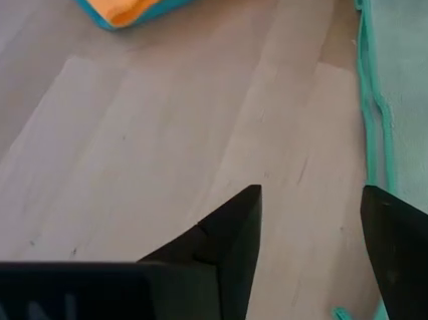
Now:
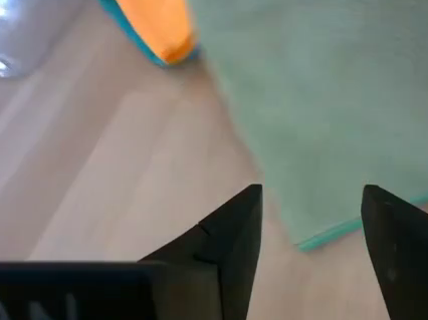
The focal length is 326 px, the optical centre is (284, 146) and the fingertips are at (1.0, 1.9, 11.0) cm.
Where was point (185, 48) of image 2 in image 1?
[135, 9]
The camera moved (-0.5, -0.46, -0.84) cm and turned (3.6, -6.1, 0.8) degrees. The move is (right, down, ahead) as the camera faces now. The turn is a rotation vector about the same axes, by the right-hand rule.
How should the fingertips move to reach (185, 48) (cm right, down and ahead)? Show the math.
In image 1: (135, 9)
Lens distortion: small
Without the rotation = (135, 9) rotated by (-3.6, 6.1, -0.8) degrees = (176, 39)
Parallax in x = 176 - 185 = -9 px, too small to triangulate
Estimated depth: about 26.1 cm
Right of the camera = (x - centre x) * depth / focal length = (185 - 284) * 26.1 / 326 = -7.9 cm
Down from the camera = (y - centre y) * depth / focal length = (48 - 146) * 26.1 / 326 = -7.8 cm
From the fingertips = (right, down, depth) - fingertips = (-7.9, -7.8, 26.1) - (1.0, 1.9, 11.0) = (-8.9, -9.7, 15.1) cm
If I closed now, would that point be between the fingertips? no
